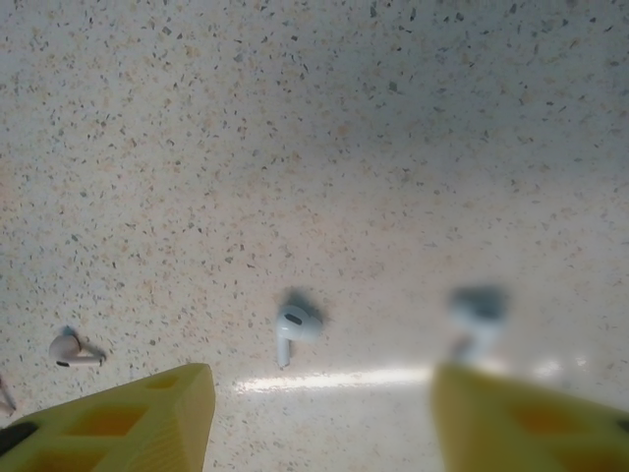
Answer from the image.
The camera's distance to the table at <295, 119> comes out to 0.17 meters.
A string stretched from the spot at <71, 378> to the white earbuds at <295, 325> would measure 0.16 meters.
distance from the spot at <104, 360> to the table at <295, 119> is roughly 0.18 meters
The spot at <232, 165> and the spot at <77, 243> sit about 0.11 meters from each other.
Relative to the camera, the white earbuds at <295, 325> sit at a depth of 0.17 meters.
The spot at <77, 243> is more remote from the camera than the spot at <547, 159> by 0.07 meters.
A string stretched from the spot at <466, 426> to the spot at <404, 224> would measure 0.10 meters.
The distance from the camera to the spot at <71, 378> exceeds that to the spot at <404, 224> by 0.07 meters.
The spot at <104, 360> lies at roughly 0.22 meters from the camera.
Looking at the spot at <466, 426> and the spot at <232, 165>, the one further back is the spot at <232, 165>.
